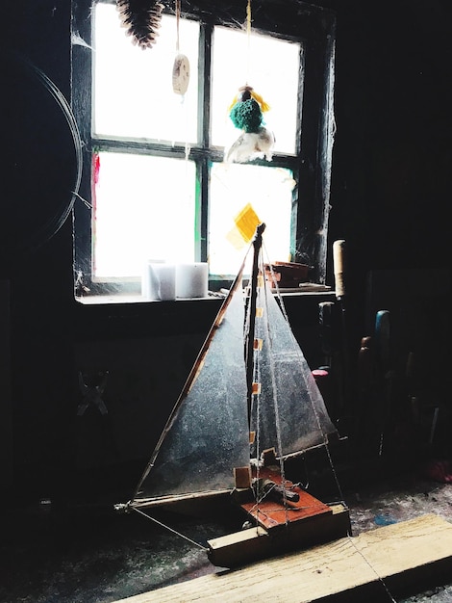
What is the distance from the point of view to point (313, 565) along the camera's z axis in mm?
1560

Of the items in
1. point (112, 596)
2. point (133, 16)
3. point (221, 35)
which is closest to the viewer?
point (112, 596)

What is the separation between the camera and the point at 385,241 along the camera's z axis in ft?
8.96

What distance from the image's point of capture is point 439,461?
2.38m

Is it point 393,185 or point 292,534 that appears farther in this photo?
point 393,185

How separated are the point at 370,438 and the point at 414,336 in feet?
2.31

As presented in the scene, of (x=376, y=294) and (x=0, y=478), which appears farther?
(x=376, y=294)

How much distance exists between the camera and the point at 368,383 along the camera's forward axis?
7.47ft

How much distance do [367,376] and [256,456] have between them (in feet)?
2.36

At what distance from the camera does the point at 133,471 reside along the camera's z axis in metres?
2.18

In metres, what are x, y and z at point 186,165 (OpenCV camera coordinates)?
(-0.18, -0.60, 2.36)

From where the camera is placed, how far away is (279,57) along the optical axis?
2.53 m

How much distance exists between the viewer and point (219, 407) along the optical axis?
1.60 metres

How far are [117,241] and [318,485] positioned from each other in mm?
1320

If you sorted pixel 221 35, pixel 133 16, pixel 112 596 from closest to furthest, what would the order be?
pixel 112 596
pixel 133 16
pixel 221 35

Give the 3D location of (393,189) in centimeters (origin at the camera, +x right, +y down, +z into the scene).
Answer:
(86, -57, 272)

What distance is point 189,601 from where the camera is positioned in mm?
1425

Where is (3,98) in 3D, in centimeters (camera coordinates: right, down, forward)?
(-77, -70, 185)

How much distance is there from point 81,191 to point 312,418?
127 cm

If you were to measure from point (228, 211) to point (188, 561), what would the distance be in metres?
1.47

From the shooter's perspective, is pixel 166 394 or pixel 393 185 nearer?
pixel 166 394

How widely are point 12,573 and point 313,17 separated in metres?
2.59

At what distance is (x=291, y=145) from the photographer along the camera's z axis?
8.57ft
